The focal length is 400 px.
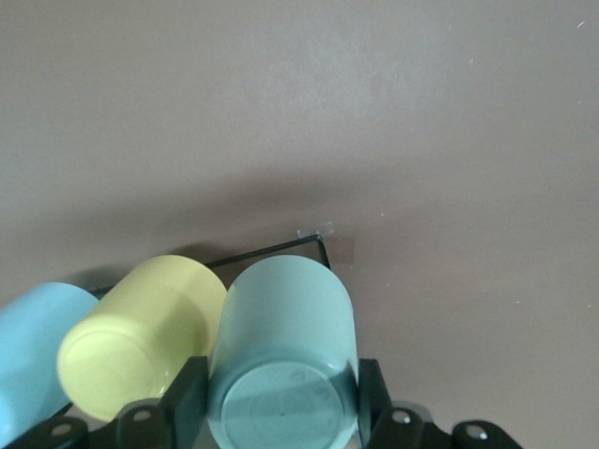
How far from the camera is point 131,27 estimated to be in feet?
0.987

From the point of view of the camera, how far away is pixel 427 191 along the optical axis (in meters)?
0.329

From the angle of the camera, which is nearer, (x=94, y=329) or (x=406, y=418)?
(x=406, y=418)

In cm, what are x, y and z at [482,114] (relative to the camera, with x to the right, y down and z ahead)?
(14.6, -8.8, 31.6)

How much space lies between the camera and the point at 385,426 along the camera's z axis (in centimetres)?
10.8

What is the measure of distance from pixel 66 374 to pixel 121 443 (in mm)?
104

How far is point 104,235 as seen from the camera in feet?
1.099

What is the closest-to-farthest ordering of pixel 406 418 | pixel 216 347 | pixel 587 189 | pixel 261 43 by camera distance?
1. pixel 406 418
2. pixel 216 347
3. pixel 261 43
4. pixel 587 189

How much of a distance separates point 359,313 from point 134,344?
21.4 centimetres

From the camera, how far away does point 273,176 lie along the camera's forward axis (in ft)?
1.068

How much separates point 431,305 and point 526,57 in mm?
214

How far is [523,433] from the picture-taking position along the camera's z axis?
0.381m

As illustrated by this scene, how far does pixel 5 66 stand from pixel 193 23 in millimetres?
143

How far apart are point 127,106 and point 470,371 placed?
0.372m

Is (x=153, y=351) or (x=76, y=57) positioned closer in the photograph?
(x=153, y=351)

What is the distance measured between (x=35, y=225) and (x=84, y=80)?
0.124m

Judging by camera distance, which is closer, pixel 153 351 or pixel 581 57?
pixel 153 351

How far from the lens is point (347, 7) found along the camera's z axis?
299mm

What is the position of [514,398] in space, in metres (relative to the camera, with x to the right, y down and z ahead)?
(0.205, 0.166, 0.372)

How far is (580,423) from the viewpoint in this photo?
38.0 centimetres

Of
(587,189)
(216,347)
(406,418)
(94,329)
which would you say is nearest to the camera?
(406,418)

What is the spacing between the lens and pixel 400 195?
330 mm

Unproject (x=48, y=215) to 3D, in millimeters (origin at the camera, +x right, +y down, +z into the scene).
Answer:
(-203, -8, 331)
